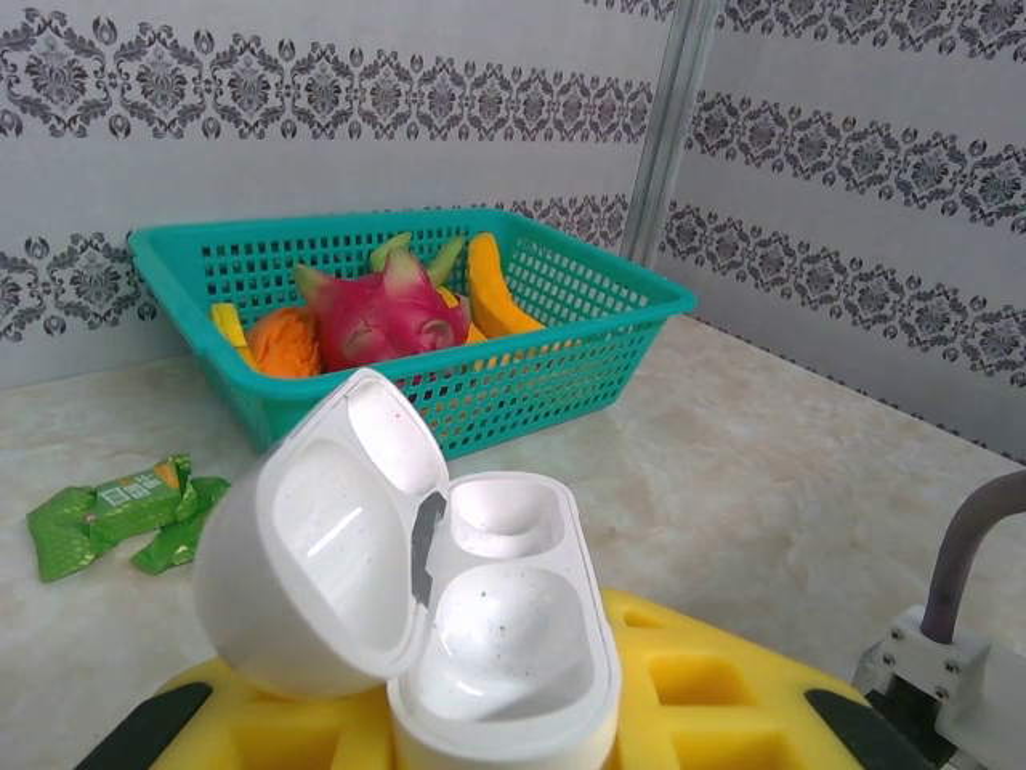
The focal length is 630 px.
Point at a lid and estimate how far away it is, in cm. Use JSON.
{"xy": [350, 496], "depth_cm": 6.9}
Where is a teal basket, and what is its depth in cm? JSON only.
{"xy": [483, 393], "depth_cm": 40.0}
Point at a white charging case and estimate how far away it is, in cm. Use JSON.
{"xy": [355, 570], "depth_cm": 6.1}
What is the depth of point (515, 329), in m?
0.496
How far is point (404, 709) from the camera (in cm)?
5.4
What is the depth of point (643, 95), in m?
0.757
